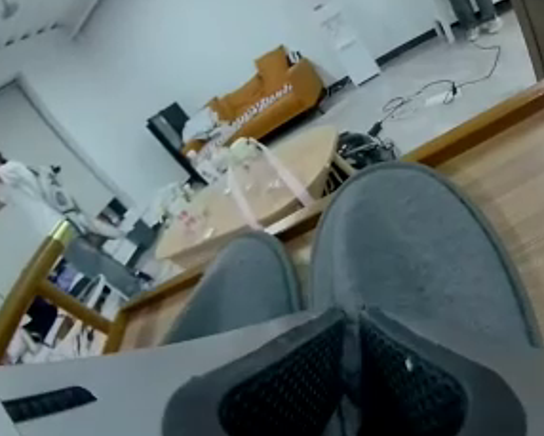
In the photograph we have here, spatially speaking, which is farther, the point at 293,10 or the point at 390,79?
the point at 293,10

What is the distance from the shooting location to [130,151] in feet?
12.249

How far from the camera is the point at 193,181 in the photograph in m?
4.222

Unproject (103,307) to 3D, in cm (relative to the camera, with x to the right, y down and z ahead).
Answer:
(-146.0, 77.9, 245.2)

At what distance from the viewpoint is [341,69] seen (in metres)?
2.790

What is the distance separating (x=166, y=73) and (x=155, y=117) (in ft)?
1.945

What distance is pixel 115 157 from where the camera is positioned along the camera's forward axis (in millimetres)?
3573

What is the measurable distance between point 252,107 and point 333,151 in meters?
2.404

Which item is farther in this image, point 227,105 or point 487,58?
point 227,105

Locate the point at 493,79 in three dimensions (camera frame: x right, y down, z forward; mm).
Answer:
(1228, -777, 1184)

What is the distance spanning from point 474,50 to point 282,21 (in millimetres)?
1964

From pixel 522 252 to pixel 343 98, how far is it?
2833 millimetres

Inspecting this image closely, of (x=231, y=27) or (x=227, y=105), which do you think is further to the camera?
(x=227, y=105)

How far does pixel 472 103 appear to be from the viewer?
119.2 cm

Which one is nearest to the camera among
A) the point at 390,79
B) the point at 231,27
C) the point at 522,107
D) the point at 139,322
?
the point at 522,107

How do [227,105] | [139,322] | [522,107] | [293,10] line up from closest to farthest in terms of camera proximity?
[522,107]
[139,322]
[293,10]
[227,105]

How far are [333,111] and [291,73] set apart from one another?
1.924 ft

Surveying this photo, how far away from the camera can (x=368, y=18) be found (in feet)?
7.646

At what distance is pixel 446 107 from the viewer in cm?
133.9

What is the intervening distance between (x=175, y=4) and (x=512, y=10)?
3.479 meters

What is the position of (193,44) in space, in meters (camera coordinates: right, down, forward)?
(-1.010, -1.945, 3.047)

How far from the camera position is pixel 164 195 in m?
1.187

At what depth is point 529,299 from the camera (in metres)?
0.093
